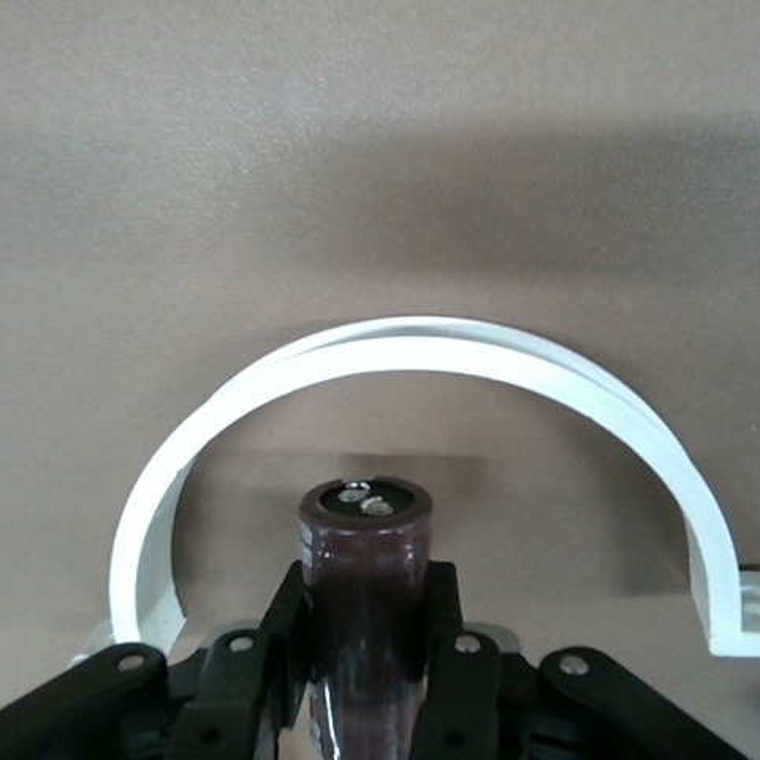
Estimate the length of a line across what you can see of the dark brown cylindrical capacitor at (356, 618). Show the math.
Physical span: about 2.4 cm
Edges: (312, 618), (420, 618)
Span in the image = 420 - 312 = 108 px
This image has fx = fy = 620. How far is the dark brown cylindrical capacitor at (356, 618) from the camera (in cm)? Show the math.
Depth = focal length * physical span / span in the image = 620 * 2.4 / 108 = 13.8 cm
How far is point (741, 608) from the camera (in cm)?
15.5
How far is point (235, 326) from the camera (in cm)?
15.7
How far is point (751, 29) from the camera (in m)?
0.127
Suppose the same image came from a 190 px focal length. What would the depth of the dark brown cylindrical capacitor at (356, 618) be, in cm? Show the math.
Depth = focal length * physical span / span in the image = 190 * 2.4 / 108 = 4.2 cm
